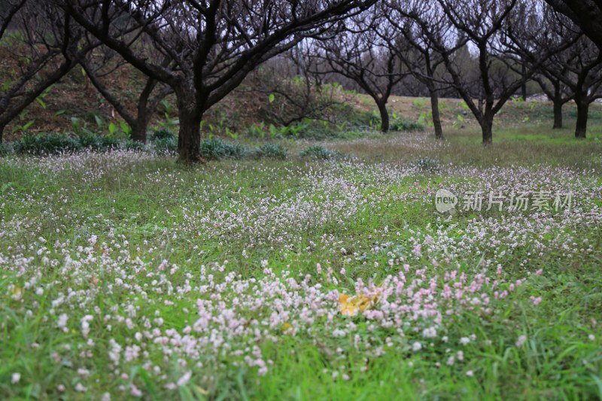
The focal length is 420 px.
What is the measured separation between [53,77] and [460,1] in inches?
528

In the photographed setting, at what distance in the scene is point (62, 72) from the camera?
40.9ft

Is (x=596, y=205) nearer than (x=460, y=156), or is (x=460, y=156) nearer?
(x=596, y=205)

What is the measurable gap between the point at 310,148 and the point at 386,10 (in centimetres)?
677

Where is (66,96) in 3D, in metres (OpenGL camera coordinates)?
(-10.24, 4.54, -18.14)

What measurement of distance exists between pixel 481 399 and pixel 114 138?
13.6 m

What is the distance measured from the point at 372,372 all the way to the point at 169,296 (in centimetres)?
175

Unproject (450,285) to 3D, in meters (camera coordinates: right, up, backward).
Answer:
(1.33, -0.76, -3.70)

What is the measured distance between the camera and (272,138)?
728 inches

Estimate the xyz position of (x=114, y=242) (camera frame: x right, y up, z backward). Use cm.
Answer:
(-222, -50, -495)

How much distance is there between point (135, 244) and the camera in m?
5.05

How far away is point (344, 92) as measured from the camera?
28.6 meters

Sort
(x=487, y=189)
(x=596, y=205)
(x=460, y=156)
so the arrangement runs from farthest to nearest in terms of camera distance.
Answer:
(x=460, y=156) → (x=487, y=189) → (x=596, y=205)

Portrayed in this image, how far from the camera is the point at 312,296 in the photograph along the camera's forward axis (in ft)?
10.6

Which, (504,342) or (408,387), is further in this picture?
(504,342)

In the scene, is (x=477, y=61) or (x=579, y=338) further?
(x=477, y=61)

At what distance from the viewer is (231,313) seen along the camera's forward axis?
2645 millimetres

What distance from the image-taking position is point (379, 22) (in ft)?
55.6

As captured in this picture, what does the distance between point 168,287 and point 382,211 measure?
12.8ft

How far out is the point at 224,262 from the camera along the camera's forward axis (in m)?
4.21

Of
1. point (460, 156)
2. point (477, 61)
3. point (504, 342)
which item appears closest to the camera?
point (504, 342)

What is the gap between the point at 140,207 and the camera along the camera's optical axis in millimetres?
6652

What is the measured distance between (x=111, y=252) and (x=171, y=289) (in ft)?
5.98
